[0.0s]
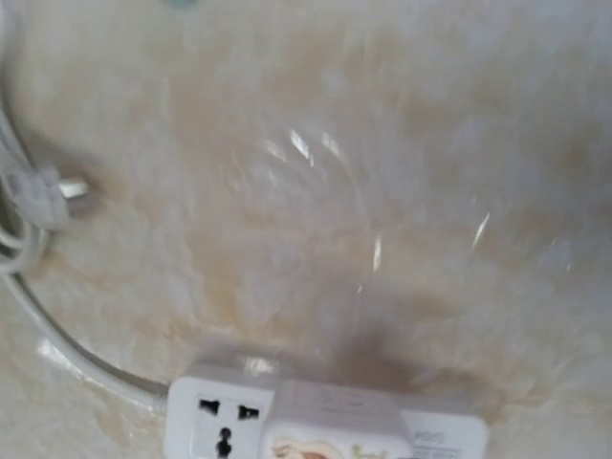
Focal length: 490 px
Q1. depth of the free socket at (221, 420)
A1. Looks like 0.226 meters.

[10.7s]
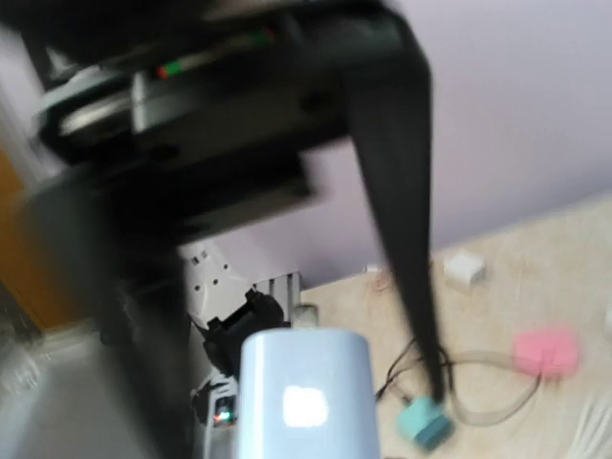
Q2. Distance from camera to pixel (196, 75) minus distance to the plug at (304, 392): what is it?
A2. 0.023 meters behind.

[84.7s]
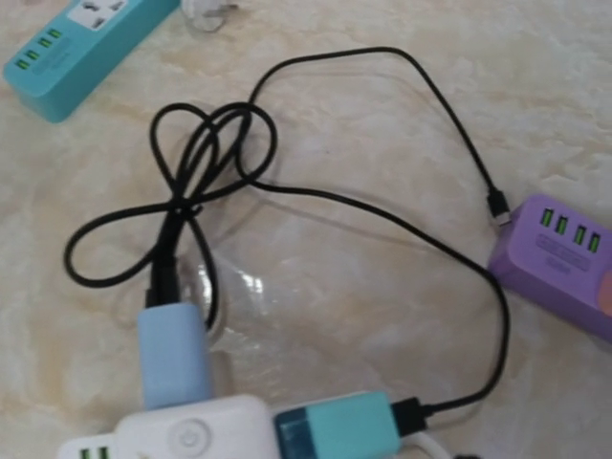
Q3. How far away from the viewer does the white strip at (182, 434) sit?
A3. About 0.156 meters from the camera.

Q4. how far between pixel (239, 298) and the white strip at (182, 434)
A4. That's roughly 0.115 meters.

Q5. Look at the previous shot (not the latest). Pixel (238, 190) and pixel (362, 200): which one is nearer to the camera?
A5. Going with pixel (238, 190).

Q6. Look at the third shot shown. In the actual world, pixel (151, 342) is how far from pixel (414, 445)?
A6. It's about 0.145 meters.

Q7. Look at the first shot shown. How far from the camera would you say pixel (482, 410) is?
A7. Pixel (482, 410) sits about 0.250 meters away.

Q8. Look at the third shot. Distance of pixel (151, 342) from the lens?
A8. Looks like 0.189 meters.

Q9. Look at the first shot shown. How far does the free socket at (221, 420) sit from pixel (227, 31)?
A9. Estimated: 0.208 meters.

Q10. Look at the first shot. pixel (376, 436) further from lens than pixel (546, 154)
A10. nope

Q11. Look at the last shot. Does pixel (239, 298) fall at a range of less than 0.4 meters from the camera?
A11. yep

